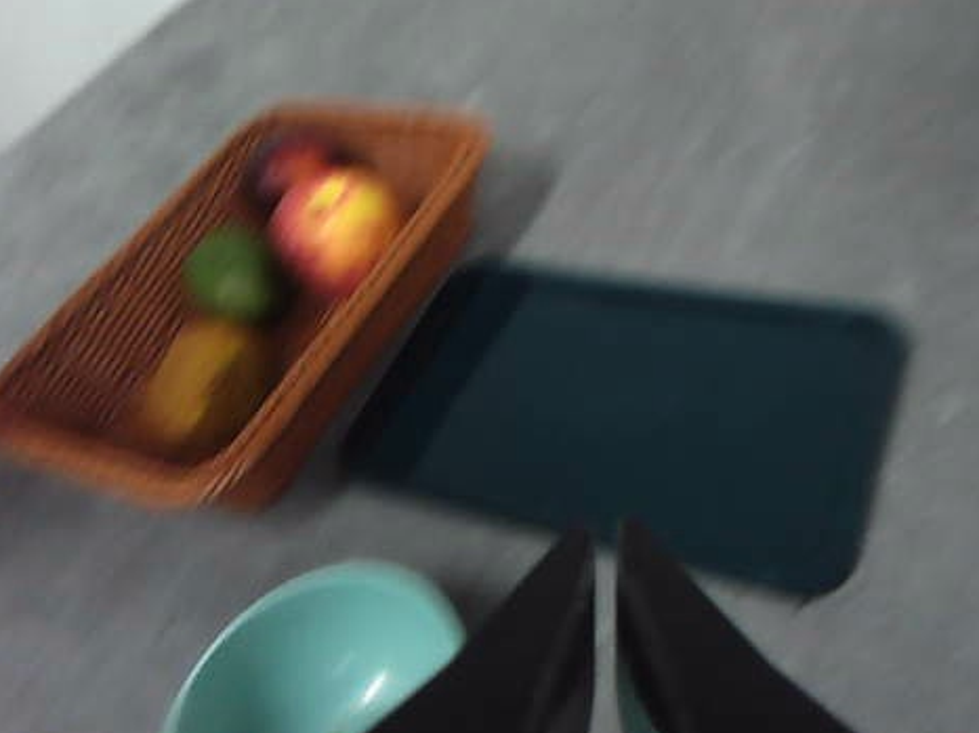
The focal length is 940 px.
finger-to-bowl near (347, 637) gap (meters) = 0.319
